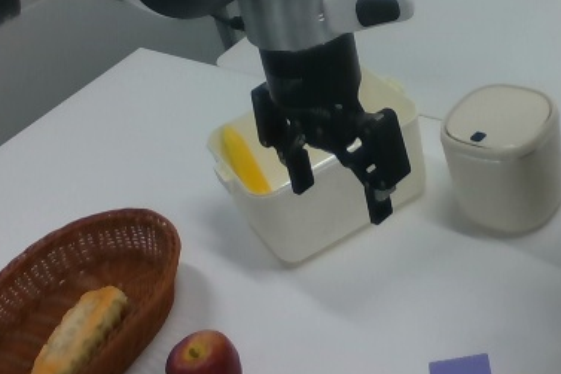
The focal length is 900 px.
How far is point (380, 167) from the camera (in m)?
0.695
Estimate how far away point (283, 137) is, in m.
0.756
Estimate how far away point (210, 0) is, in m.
0.580
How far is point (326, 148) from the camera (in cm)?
73.3
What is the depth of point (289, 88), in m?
0.683
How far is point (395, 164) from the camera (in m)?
0.715
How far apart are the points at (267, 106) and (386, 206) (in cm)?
13.2
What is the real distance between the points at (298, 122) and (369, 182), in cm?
7.5
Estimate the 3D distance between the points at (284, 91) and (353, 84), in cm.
5.3
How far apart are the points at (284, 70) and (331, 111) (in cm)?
5.4
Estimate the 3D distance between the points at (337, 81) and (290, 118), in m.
0.079
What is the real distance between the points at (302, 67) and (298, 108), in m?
0.036
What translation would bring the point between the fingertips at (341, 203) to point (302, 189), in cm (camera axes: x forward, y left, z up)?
2.4, 3.5, 0.9
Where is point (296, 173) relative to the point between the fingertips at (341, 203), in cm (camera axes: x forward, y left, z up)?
1.4, 3.9, 2.4
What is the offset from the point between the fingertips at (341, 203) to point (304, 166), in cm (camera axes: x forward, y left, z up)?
1.9, 3.3, 3.0
